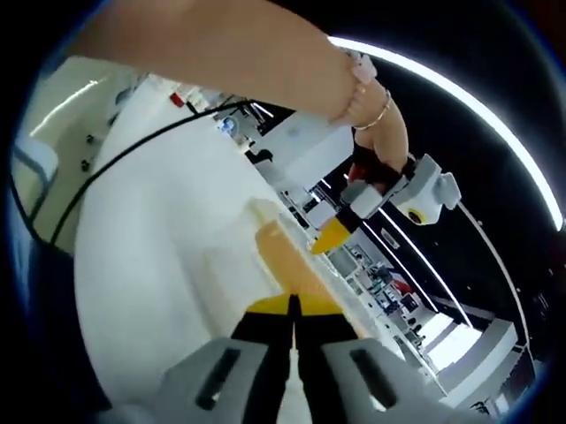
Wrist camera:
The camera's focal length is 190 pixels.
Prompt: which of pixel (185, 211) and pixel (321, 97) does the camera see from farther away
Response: Pixel (185, 211)

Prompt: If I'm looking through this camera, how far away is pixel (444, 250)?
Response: ~300.8cm

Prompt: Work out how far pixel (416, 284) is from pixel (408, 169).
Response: ~519.9cm

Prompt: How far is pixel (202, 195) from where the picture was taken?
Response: ~27.8cm

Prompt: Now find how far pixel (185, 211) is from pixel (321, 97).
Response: ~19.3cm

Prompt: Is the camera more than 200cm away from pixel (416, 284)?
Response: Yes

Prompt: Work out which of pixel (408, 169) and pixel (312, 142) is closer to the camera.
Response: Pixel (408, 169)

